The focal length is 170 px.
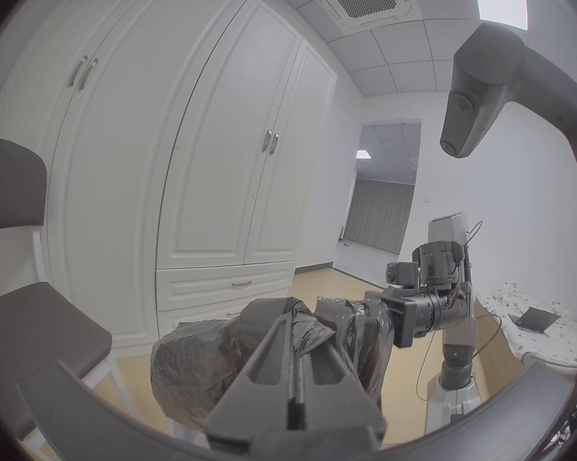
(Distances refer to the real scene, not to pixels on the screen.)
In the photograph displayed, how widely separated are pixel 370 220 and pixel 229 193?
21.560 feet

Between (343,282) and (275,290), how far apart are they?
4.589ft

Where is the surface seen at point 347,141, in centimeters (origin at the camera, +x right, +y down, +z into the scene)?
(84.9, -128.7, 227.3)

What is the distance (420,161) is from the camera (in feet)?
5.94

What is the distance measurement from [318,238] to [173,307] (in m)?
1.90

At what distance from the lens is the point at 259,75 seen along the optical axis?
0.62 m

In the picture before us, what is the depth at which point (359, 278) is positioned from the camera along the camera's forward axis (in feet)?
7.98

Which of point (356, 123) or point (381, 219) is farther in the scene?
point (381, 219)

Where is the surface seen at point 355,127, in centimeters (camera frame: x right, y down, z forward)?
(103.5, -160.2, 235.2)

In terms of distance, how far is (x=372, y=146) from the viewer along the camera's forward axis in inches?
156.31

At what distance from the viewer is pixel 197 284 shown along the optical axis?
2.225 ft

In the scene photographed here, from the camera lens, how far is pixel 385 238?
601.6 centimetres

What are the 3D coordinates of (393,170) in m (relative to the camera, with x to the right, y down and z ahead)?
(3.464, -1.979, 5.057)

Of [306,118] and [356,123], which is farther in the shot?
[356,123]

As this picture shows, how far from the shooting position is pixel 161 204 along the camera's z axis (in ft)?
1.71

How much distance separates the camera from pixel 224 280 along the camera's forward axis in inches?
30.31

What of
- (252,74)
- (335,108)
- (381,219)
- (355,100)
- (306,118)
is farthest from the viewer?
(381,219)

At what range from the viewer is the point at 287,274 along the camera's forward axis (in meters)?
1.09

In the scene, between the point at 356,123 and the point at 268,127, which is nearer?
the point at 268,127

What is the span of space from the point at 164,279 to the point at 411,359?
164.9cm

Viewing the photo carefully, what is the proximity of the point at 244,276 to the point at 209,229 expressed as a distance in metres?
0.31

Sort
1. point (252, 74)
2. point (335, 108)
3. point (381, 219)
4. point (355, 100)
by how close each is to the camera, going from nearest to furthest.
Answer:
1. point (252, 74)
2. point (335, 108)
3. point (355, 100)
4. point (381, 219)

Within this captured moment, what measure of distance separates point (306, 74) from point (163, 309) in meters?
1.38
